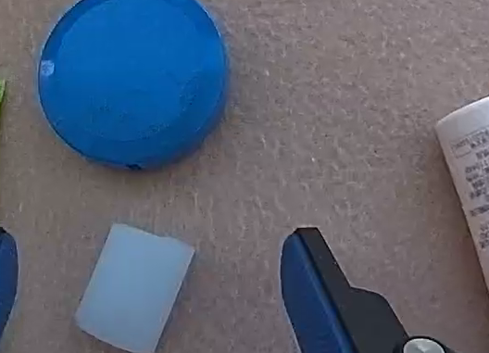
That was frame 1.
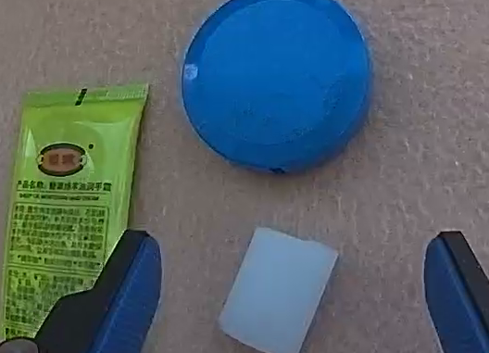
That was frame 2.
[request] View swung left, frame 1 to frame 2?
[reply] yes
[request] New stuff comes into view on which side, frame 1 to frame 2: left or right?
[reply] left
